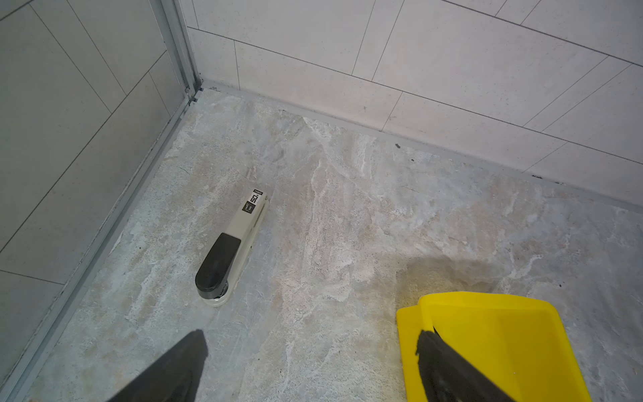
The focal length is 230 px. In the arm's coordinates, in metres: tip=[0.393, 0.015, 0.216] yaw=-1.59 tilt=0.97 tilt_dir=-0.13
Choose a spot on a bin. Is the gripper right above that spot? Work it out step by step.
Bin: pixel (504, 331)
Going straight down, the gripper lands at: (283, 339)
Gap right in the picture ≈ 0.308 m
Gap up in the picture ≈ 0.006 m
Picture right, in the arm's axes = (cos(yaw), sin(yaw)) = (cos(-1.59), sin(-1.59)) = (-0.019, -1.000)
Picture up, in the arm's axes = (-sin(yaw), cos(yaw)) = (1.000, -0.019)
Move = gap right × picture right + gap up × picture up = 0.308 × (-0.019, -1.000) + 0.006 × (1.000, -0.019) = (0.000, -0.308) m
Target = tip + move = (0.393, 0.015) + (0.000, -0.308) = (0.393, -0.293) m
Distance to move = √(0.000² + (-0.308)²) = 0.308 m
Lined up (within 0.02 m)? 0.308 ≥ 0.02, so no
